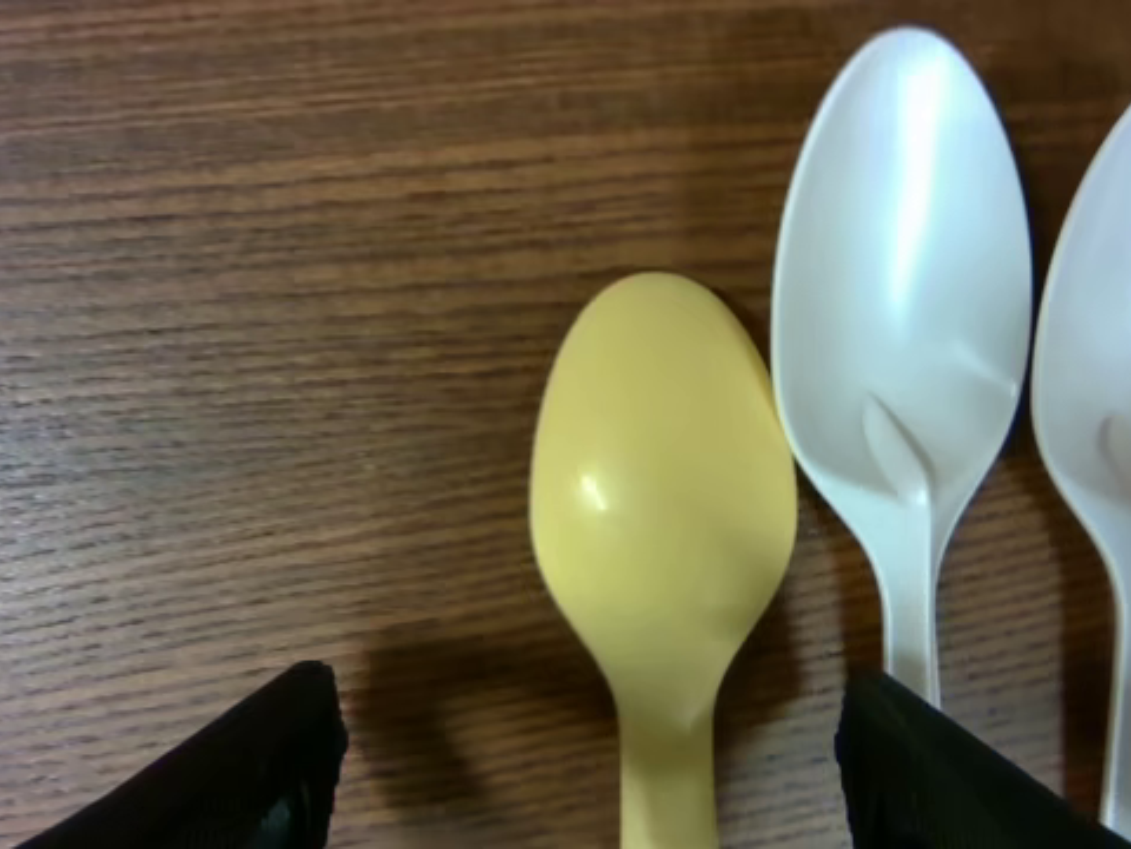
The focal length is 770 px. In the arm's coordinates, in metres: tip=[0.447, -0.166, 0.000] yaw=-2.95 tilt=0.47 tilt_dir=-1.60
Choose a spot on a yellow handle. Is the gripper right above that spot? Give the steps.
Yellow handle: pixel (667, 753)
Going straight down, the gripper lands at: (580, 678)
Offset right in the image ≈ 0.011 m
Offset up in the image ≈ -0.008 m
Image right, in the arm's axes = (cos(yaw), sin(yaw)) = (cos(-2.95), sin(-2.95)) = (-0.982, -0.190)
Image up, in the arm's axes = (-sin(yaw), cos(yaw)) = (0.190, -0.982)
Move = offset right · image right + offset up · image up = 0.011 · (-0.982, -0.190) + (-0.008) · (0.190, -0.982) = (-0.012, 0.006) m
Goal = tip + move = (0.447, -0.166) + (-0.012, 0.006) = (0.435, -0.160) m
Length of the move = √((-0.012)² + 0.006²) = 0.013 m
Lined up (within 0.02 m)? 0.013 < 0.02, so yes
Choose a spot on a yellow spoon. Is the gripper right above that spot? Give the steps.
Yellow spoon: pixel (660, 486)
Going straight down, the gripper lands at: (580, 678)
Offset right in the image ≈ 0.009 m
Offset up in the image ≈ 0.027 m
Image right, in the arm's axes = (cos(yaw), sin(yaw)) = (cos(-2.95), sin(-2.95)) = (-0.982, -0.190)
Image up, in the arm's axes = (-sin(yaw), cos(yaw)) = (0.190, -0.982)
Move = offset right · image right + offset up · image up = 0.009 · (-0.982, -0.190) + 0.027 · (0.190, -0.982) = (-0.004, -0.028) m
Goal = tip + move = (0.447, -0.166) + (-0.004, -0.028) = (0.443, -0.194) m
Length of the move = √((-0.004)² + (-0.028)²) = 0.028 m
Lined up (within 0.02 m)? 0.028 ≥ 0.02, so no
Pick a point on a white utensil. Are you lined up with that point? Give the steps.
White utensil: pixel (903, 262)
Going straight down, the gripper lands at: (580, 678)
Offset right in the image ≈ 0.039 m
Offset up in the image ≈ 0.056 m
Image right, in the arm's axes = (cos(yaw), sin(yaw)) = (cos(-2.95), sin(-2.95)) = (-0.982, -0.190)
Image up, in the arm's axes = (-sin(yaw), cos(yaw)) = (0.190, -0.982)
Move = offset right · image right + offset up · image up = 0.039 · (-0.982, -0.190) + 0.056 · (0.190, -0.982) = (-0.028, -0.062) m
Goal = tip + move = (0.447, -0.166) + (-0.028, -0.062) = (0.419, -0.228) m
Length of the move = √((-0.028)² + (-0.062)²) = 0.068 m
Lined up (within 0.02 m)? 0.068 ≥ 0.02, so no
